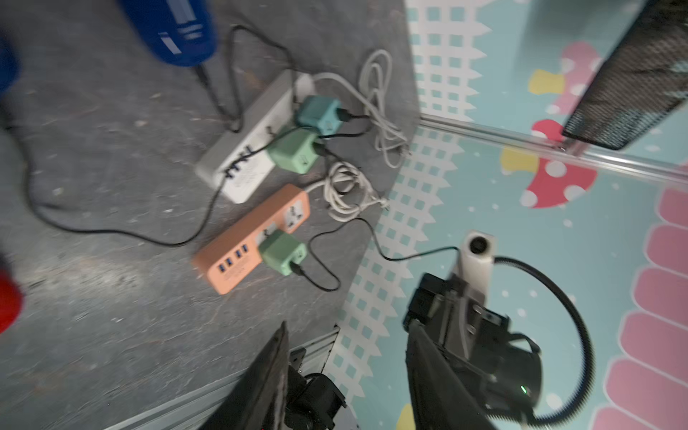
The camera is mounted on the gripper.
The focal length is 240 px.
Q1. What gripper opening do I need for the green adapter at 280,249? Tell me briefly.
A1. About 5.0 cm, judging by the image.

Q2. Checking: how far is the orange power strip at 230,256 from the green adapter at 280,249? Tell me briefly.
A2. It comes to 5.6 cm.

